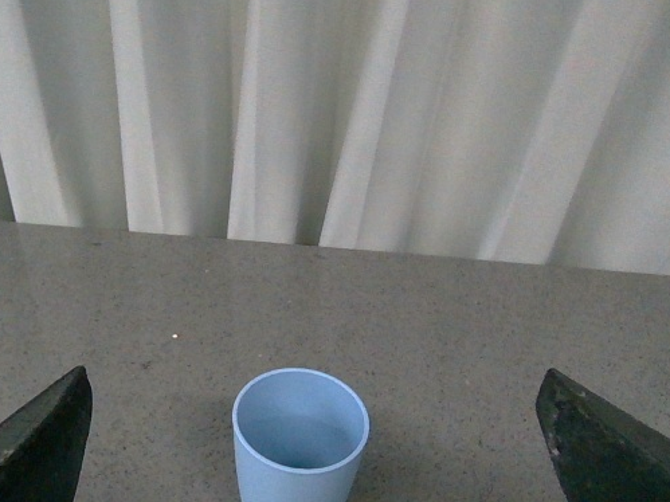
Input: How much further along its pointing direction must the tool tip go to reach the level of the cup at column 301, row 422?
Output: 0.186 meters
